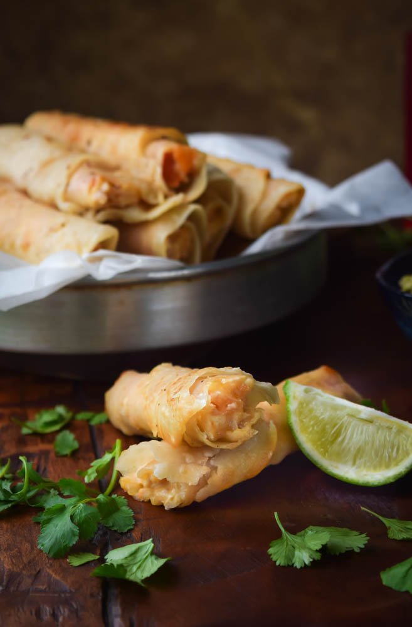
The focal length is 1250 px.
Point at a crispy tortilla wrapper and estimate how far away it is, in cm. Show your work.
Position in the image: (218, 466)
Endpoints: (130, 494), (353, 390)
Size in the image = √((353 − 130)² + (494 − 390)²) = 246 px
Actual size ≈ 10.2 cm
Distance = focal length × actual size / size in the image = 1250 × 10.2 / 246 = 51.8 cm
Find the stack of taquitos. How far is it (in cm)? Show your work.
Position in the image: (180, 170)
Endpoints: (35, 113), (291, 215)
Size in the image = √((291 − 35)² + (215 − 113)²) = 276 px
Actual size ≈ 15.5 cm
Distance = focal length × actual size / size in the image = 1250 × 15.5 / 276 = 70.2 cm
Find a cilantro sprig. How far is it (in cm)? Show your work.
Position in the image: (313, 544)
Endpoints: (268, 550), (368, 538)
Size in the image = √((368 − 268)² + (550 − 538)²) = 101 px
Actual size ≈ 3.9 cm
Distance = focal length × actual size / size in the image = 1250 × 3.9 / 101 = 48.3 cm
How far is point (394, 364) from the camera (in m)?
0.651
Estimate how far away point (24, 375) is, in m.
0.671
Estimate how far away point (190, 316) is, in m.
0.622
